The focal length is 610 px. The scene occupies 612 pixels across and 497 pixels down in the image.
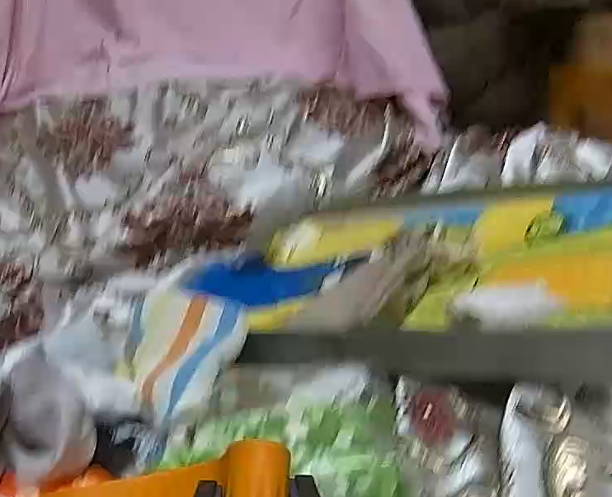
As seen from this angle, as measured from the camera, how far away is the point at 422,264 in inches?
16.93

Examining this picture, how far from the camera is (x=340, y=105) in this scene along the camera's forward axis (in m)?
0.833

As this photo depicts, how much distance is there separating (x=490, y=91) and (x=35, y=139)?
2.117 feet

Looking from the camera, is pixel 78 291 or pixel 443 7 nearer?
pixel 78 291

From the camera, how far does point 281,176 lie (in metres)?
0.732

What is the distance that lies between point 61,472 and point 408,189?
0.599m

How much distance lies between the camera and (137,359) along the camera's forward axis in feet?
1.211

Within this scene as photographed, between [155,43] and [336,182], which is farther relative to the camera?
[155,43]

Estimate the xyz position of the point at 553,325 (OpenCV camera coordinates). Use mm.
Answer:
(132, 37, 305)

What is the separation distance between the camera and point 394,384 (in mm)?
354

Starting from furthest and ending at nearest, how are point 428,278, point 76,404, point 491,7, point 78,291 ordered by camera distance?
point 491,7, point 78,291, point 428,278, point 76,404

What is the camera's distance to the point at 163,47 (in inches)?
40.17

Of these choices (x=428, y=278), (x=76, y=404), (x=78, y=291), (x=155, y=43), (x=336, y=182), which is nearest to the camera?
(x=76, y=404)

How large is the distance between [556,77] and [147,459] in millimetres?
719

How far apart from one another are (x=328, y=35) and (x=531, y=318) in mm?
865

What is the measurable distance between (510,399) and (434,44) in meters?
0.664

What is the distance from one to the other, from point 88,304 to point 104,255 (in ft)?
0.275

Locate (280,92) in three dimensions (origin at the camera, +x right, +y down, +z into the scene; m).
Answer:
(-0.033, -0.214, 0.821)

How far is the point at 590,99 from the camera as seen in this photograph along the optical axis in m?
0.686

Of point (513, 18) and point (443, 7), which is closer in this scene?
point (513, 18)

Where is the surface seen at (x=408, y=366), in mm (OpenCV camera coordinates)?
(60, 67, 349)

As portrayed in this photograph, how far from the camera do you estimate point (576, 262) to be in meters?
0.428

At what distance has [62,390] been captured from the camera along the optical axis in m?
0.263
